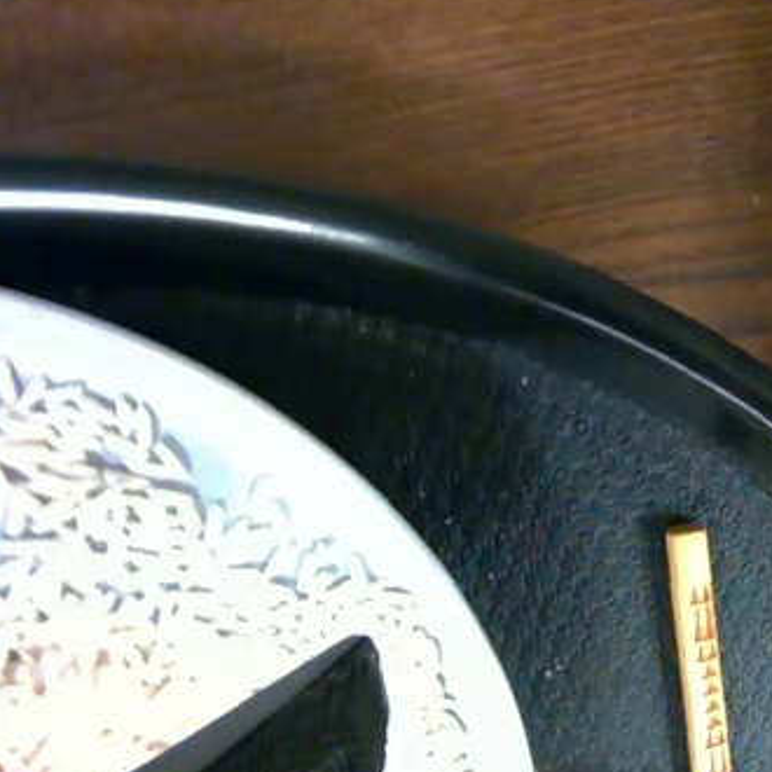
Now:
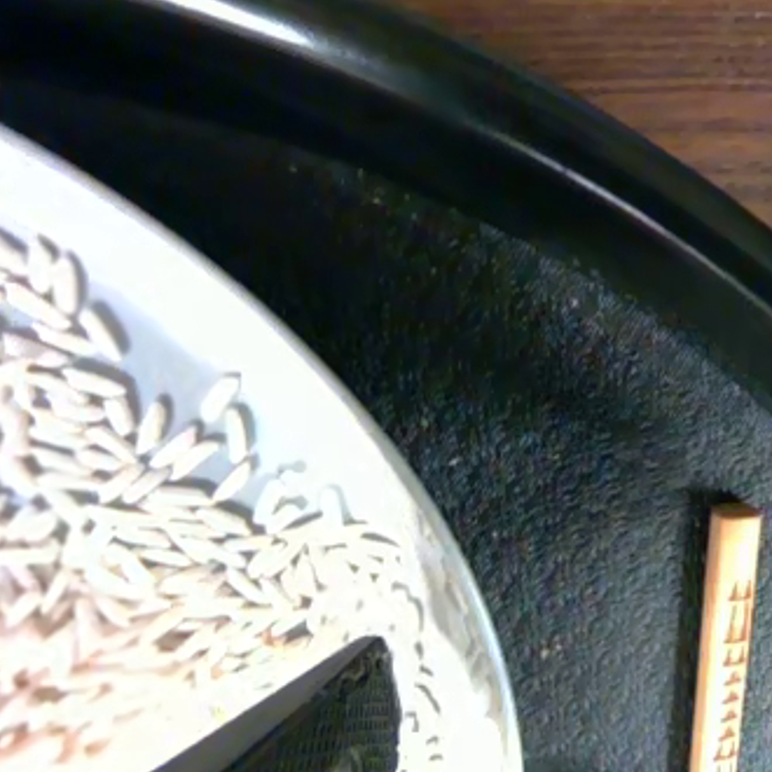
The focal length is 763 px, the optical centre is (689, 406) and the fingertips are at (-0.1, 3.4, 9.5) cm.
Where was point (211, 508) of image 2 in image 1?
[265, 583]
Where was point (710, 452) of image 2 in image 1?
[656, 485]
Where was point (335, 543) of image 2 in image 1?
[363, 599]
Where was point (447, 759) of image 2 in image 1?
out of view
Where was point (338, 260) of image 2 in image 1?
[339, 378]
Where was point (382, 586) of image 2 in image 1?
[405, 629]
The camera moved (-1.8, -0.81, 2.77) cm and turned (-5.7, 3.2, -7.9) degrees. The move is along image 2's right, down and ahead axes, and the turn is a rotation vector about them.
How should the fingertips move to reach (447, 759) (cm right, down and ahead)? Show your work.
In image 1: out of view, so can't triangulate
Depth ≈ 11.4 cm
Right of the camera = (x - centre x) × depth / focal length = (447 - 689) × 11.4 / 763 = -3.6 cm
Down from the camera = (y - centre y) × depth / focal length = (759 - 406) × 11.4 / 763 = 5.3 cm
From the fingertips = (right, down, depth) - fingertips = (-3.6, 5.3, 11.4) - (-0.1, 3.4, 9.5) = (-3.5, 1.9, 1.9) cm
Would closing now pinch that exact spot? no
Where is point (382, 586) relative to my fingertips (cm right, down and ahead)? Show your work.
In image 1: (405, 629)
Lens distortion: small
Corrected for the turn = (405, 629) rotated by (5.7, -3.2, 7.9) degrees = (339, 509)
Shift in y = 509 - 586 = -77 px
Pixels from centre = 509 - 406 = 103 px
Depth = (focal length × move down - pixels from centre × move ahead) / shift = (763 × (-0.81) - 103 × 2.77) / (-77) = (-618.03 - 285.31) / (-77) = -903.34 / (-77) = 11.7 cm
Right of the camera = (x - centre x) × depth / focal length = (382 - 689) × 11.7 / 763 = -4.7 cm
Down from the camera = (y - centre y) × depth / focal length = (586 - 406) × 11.7 / 763 = 2.8 cm
From the fingertips = (right, down, depth) - fingertips = (-4.7, 2.8, 11.7) - (-0.1, 3.4, 9.5) = (-4.6, -0.6, 2.2) cm
Would closing now pinch that exact spot? no
